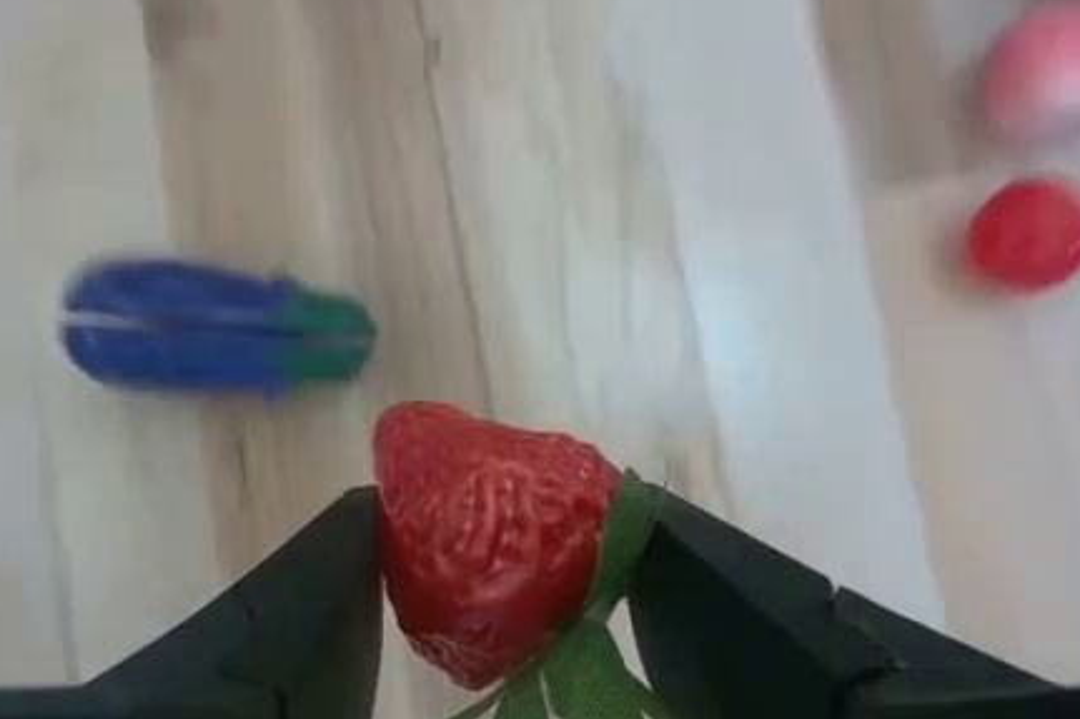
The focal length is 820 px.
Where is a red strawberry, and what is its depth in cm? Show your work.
Position in the image: (499, 492)
Edge pixels: (443, 668), (505, 425)
Size in the image = √((505 - 443)² + (668 - 425)²) = 251 px
True size ≈ 2.7 cm
Depth = focal length × true size / size in the image = 820 × 2.7 / 251 = 8.8 cm
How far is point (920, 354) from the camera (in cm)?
19.7
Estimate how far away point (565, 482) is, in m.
0.085
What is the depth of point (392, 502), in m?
0.092
